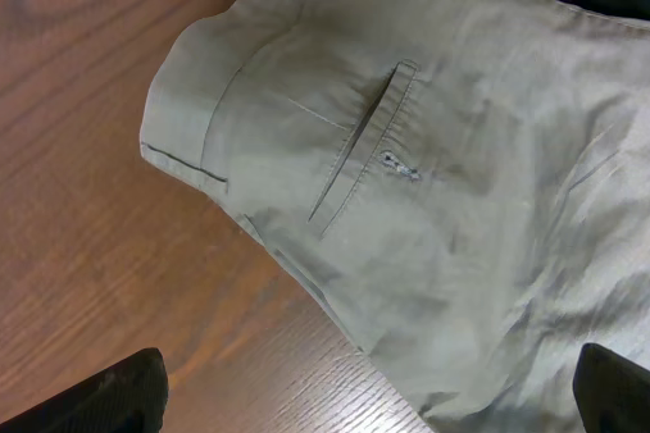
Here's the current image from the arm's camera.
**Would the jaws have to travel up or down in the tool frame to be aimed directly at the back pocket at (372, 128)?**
up

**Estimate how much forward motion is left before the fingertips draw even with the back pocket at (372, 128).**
14.7 centimeters

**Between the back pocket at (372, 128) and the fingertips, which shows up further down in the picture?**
the fingertips

